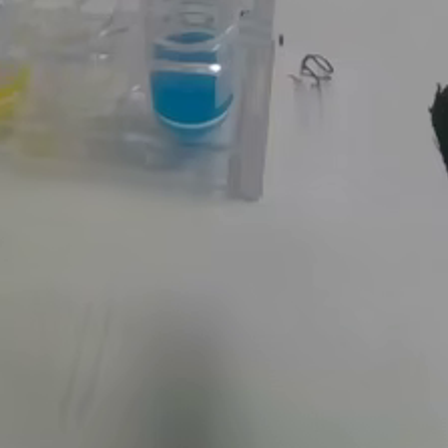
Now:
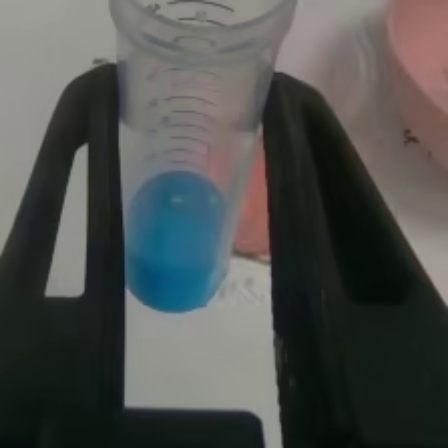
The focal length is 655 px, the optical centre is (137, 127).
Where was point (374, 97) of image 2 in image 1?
out of view
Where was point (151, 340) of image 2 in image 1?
out of view
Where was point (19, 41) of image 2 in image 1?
[353, 11]
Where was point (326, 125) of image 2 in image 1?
on the gripper
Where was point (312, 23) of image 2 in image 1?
out of view
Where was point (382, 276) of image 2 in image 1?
on the gripper
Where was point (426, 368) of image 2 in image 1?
on the gripper
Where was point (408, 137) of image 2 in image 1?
out of view
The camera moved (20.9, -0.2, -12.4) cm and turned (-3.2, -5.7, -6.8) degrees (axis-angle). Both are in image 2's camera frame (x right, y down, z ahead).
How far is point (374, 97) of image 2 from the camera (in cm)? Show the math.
Same point in image 1: out of view, so can't triangulate
Depth ≈ 36.4 cm
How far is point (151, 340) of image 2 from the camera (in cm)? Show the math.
Same point in image 1: out of view, so can't triangulate
Depth ≈ 29.9 cm
